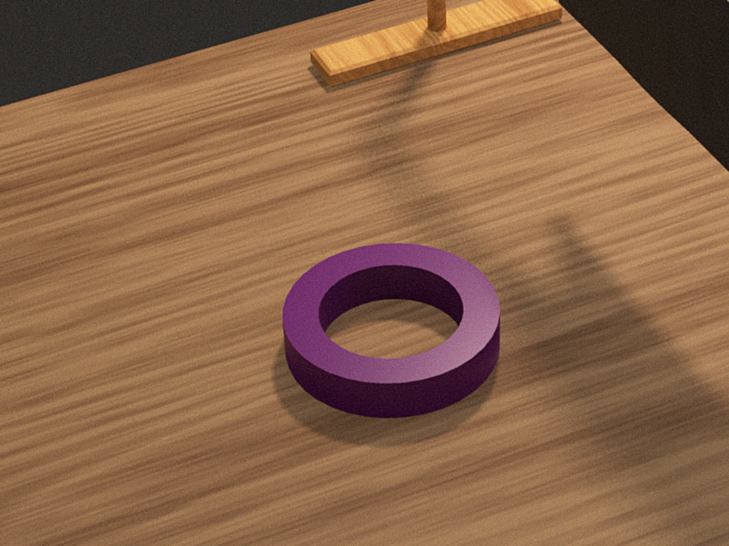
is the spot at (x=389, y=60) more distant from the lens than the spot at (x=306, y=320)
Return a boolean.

True

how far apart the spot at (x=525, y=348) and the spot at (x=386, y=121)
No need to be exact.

Roughly 0.22 m.

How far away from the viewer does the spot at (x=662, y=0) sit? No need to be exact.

Roughly 1.11 m.

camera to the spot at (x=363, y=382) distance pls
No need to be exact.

Roughly 1.15 m.

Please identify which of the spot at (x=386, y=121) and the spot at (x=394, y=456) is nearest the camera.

The spot at (x=394, y=456).

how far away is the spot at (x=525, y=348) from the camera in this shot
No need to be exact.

Roughly 1.20 m.

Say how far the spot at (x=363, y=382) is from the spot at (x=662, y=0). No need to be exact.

Roughly 0.24 m.

